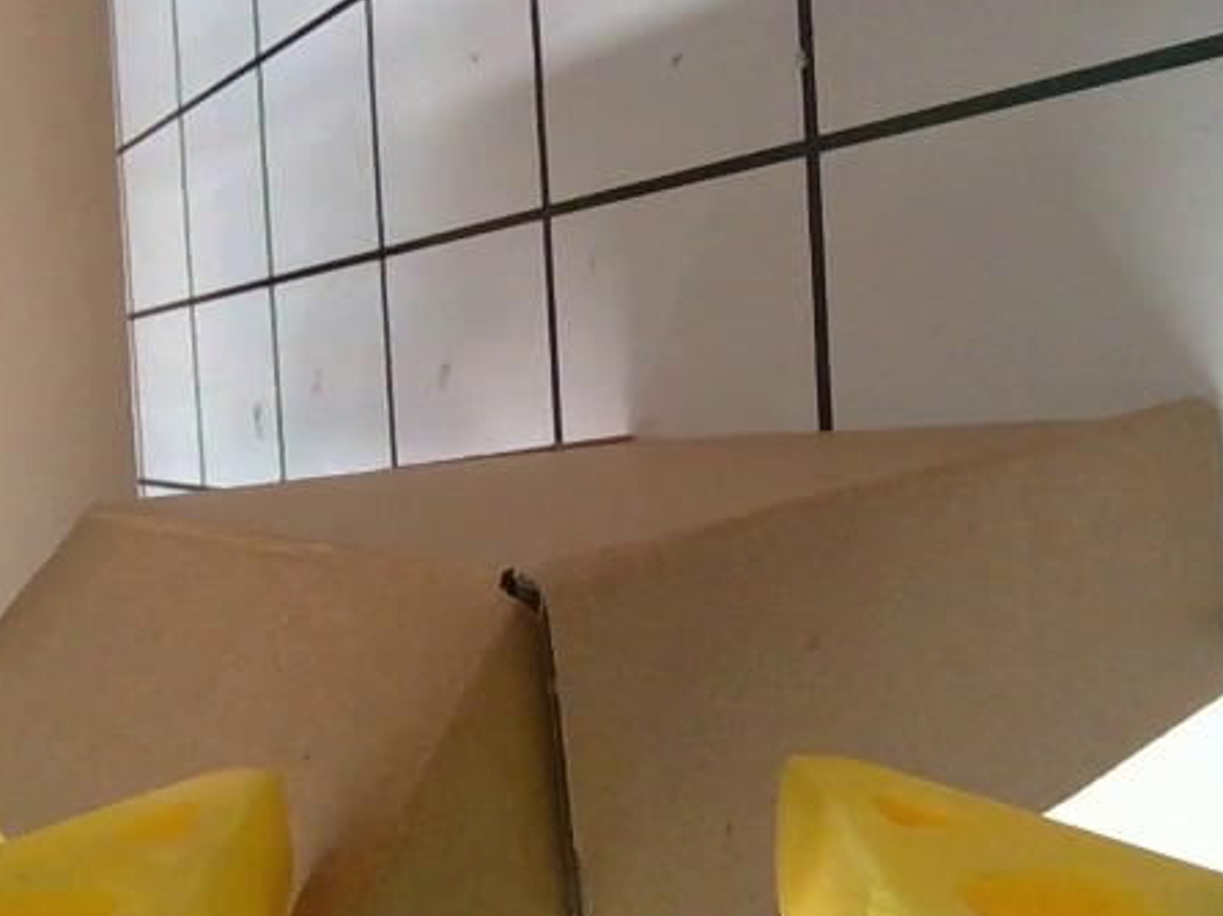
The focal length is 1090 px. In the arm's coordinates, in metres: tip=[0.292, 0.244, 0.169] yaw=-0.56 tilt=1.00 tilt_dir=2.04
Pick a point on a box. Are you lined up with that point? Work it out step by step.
Box: at (865, 629)
Spot straight below the gripper: (623, 791)
Gap right in the picture: about -0.005 m (measured in the arm's xy plane; from this camera angle, the point appears right of the landing spot)
Gap up in the picture: about 0.008 m
Picture right, in the arm's axes = (cos(yaw), sin(yaw)) = (cos(-0.56), sin(-0.56)) = (0.847, -0.531)
Picture up, in the arm's axes = (-sin(yaw), cos(yaw)) = (0.531, 0.847)
Move = gap right * picture right + gap up * picture up = -0.005 * (0.847, -0.531) + 0.008 * (0.531, 0.847) = (0.000, 0.009) m
Target = tip + move = (0.292, 0.244) + (0.000, 0.009) = (0.292, 0.253) m
Distance to move = sqrt(0.000^2 + 0.009^2) = 0.009 m
Lined up (within 0.02 m)? 0.009 < 0.02, so yes
